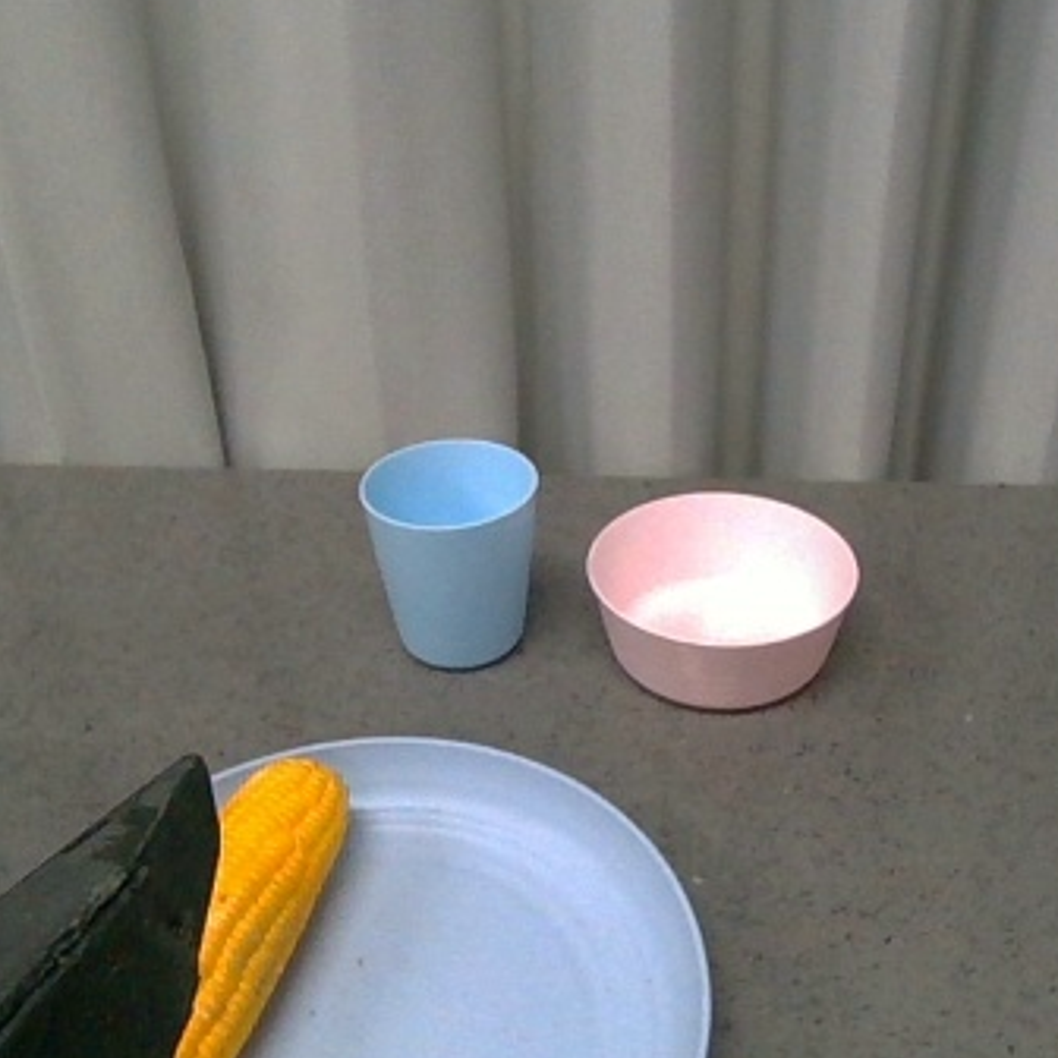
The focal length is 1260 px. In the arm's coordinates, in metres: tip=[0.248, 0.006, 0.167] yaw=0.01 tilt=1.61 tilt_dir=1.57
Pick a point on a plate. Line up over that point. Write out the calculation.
Plate: at (511, 996)
Spot straight below the gripper: below the picture
Offset right in the picture ~ -0.044 m
Offset up in the picture ~ 0.211 m
Picture right, in the arm's axes = (cos(yaw), sin(yaw)) = (cos(0.01), sin(0.01)) = (1.000, 0.010)
Picture up, in the arm's axes = (-sin(yaw), cos(yaw)) = (-0.010, 1.000)
Move = offset right * picture right + offset up * picture up = -0.044 * (1.000, 0.010) + 0.211 * (-0.010, 1.000) = (-0.046, 0.211) m
New position = tip + move = (0.248, 0.006) + (-0.046, 0.211) = (0.202, 0.217) m
Length of the move = sqrt((-0.046)**2 + 0.211**2) = 0.216 m
Lined up to begin with (within 0.02 m)? 0.216 >= 0.02, so no
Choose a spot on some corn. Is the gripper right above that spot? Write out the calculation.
Corn: at (244, 949)
Spot straight below the gripper: below the picture
Offset right in the picture ~ -0.124 m
Offset up in the picture ~ 0.200 m
Picture right, in the arm's axes = (cos(yaw), sin(yaw)) = (cos(0.01), sin(0.01)) = (1.000, 0.010)
Picture up, in the arm's axes = (-sin(yaw), cos(yaw)) = (-0.010, 1.000)
Move = offset right * picture right + offset up * picture up = -0.124 * (1.000, 0.010) + 0.200 * (-0.010, 1.000) = (-0.126, 0.199) m
New position = tip + move = (0.248, 0.006) + (-0.126, 0.199) = (0.122, 0.205) m
Length of the move = sqrt((-0.126)**2 + 0.199**2) = 0.236 m
Lined up (within 0.02 m)? 0.236 >= 0.02, so no
